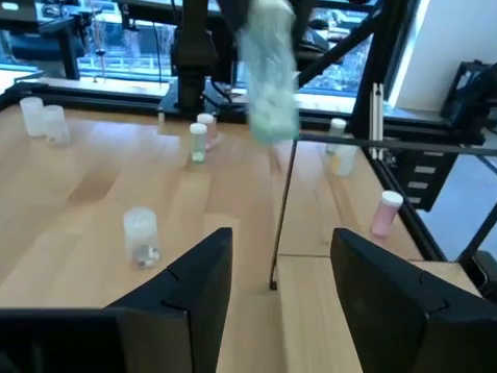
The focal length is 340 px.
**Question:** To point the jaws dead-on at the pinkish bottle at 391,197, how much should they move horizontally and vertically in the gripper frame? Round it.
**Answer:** right 7 in, down 4 in

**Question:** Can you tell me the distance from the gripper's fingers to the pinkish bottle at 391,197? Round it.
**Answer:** roughly 14 in

